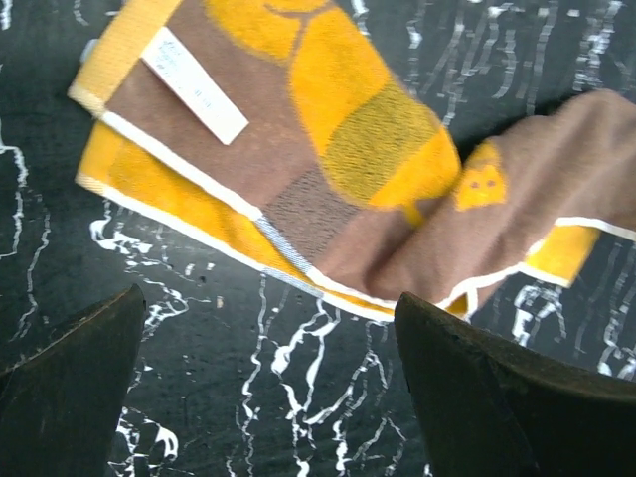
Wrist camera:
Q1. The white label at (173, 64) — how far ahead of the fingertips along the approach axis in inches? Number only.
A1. 3.7

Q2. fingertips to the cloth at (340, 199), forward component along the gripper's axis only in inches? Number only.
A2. 3.9

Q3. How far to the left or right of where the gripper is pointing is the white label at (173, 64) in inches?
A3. left by 1.6

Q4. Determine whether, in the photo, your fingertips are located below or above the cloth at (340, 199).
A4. below

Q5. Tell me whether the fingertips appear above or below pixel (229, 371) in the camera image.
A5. above

